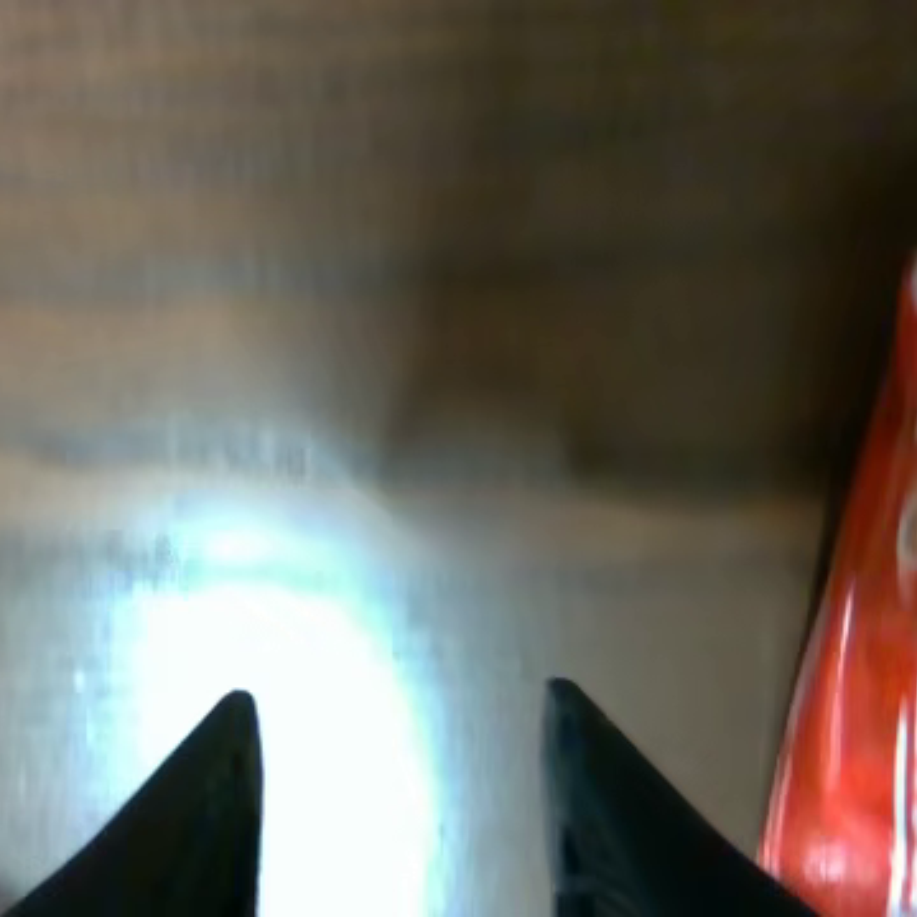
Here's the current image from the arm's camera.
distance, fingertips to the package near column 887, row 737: 77 millimetres
